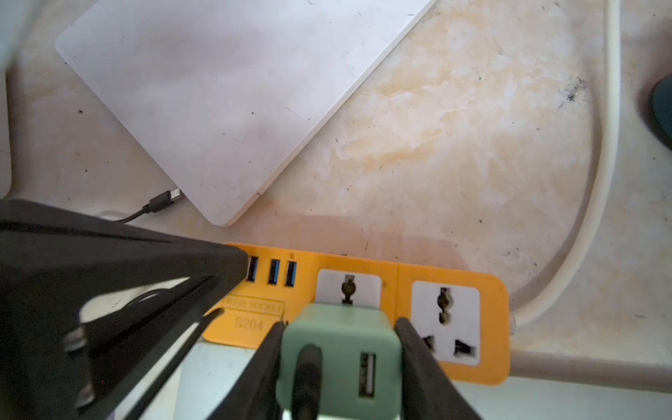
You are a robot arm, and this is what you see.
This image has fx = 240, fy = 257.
**At what distance from the camera does the green charger @ (338, 327) appear?**
Somewhere near 7.9 cm.

**Quick check: how far is point (346, 266) from the green charger @ (338, 327)?**
Estimated: 4.9 cm.

**What is the distance between point (286, 222) and the orange power strip @ (398, 280), measured point to point?**
They're about 8.3 cm apart.

**Find the depth of the orange power strip @ (398, 280).**
That's 12.4 cm.

